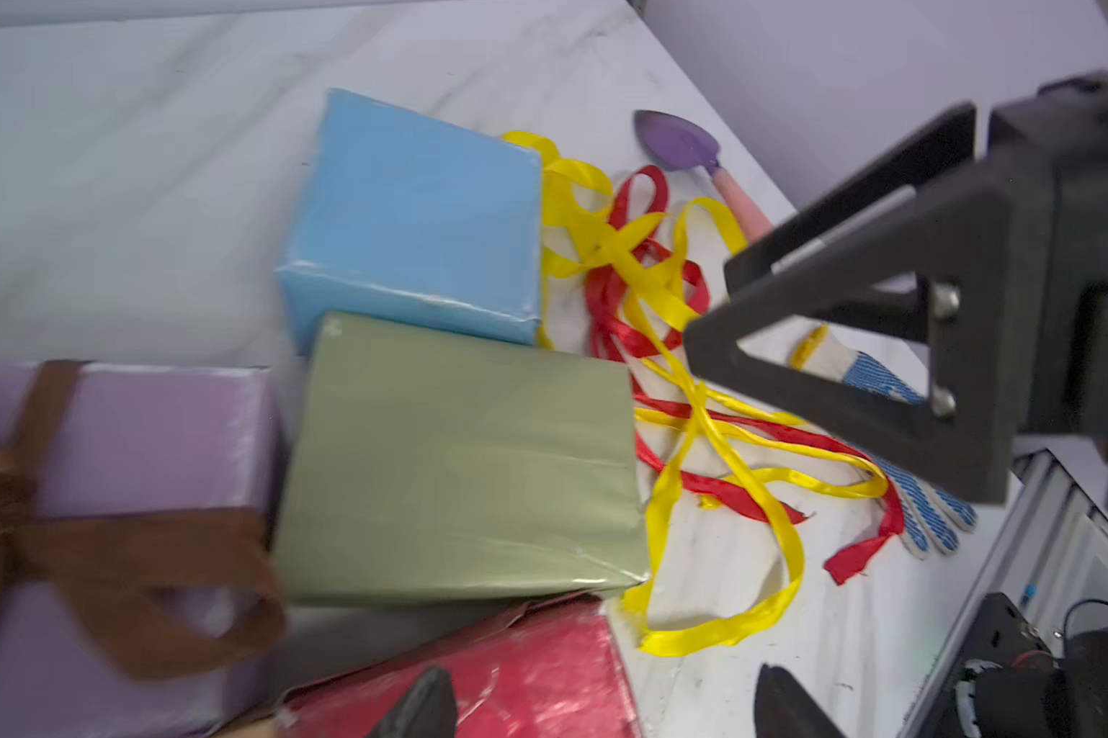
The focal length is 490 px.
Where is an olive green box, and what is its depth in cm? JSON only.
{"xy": [463, 487], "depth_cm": 24.0}
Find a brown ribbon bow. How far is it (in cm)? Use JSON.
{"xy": [113, 559], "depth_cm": 16.9}
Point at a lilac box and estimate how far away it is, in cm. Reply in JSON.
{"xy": [166, 438], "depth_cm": 19.3}
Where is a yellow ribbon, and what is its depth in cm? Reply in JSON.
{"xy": [603, 247], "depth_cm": 40.1}
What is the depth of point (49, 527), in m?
0.166
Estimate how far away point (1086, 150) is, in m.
0.079
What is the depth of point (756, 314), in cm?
12.3
